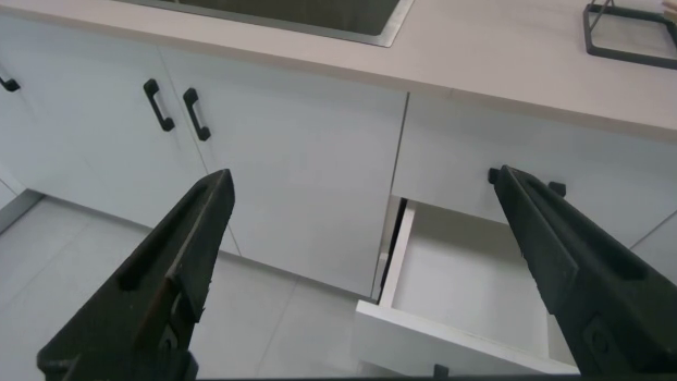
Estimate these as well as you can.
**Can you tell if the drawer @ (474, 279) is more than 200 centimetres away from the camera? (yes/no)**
No

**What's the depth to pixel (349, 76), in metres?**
0.429 metres

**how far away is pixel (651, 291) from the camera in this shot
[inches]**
2.9 inches

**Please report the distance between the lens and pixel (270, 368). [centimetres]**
90.6 centimetres

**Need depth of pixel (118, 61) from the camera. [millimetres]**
560 millimetres

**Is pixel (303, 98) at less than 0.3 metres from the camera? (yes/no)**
No

